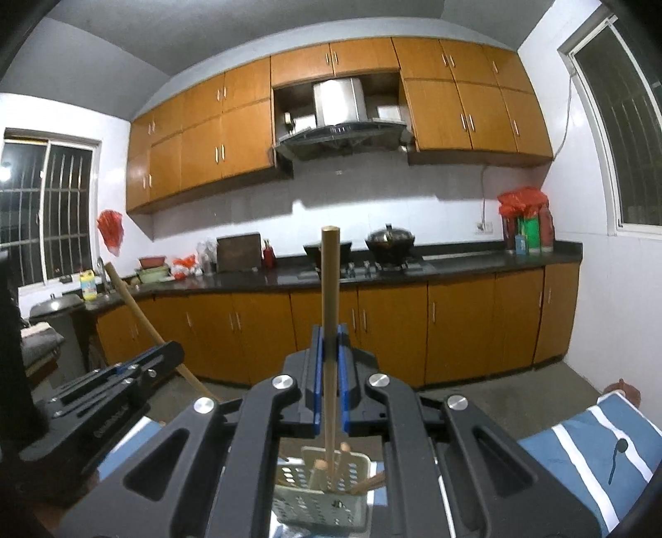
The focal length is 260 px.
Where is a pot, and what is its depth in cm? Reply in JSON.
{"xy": [389, 243], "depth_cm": 148.7}
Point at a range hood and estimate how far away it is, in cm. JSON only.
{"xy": [343, 129], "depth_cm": 138.2}
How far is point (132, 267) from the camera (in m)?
1.962
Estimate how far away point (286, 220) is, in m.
1.989
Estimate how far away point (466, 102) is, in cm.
126.8
